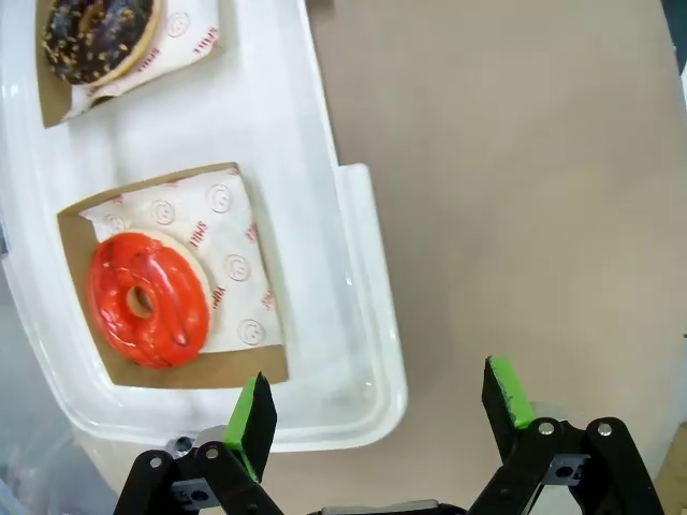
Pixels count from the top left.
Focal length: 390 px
- nearest to cam (pixel (417, 484)|pixel (522, 84)): pixel (522, 84)
- pixel (273, 35) depth (from camera): 18.9 centimeters
- the brown table at pixel (515, 161) z-depth: 21.4 centimeters
- Distance (pixel (516, 203), the brown table at pixel (515, 161)): 2.6 centimeters
- front-most of pixel (516, 203), pixel (216, 44): pixel (216, 44)
- camera-to-pixel (598, 148) distance: 21.1 centimeters
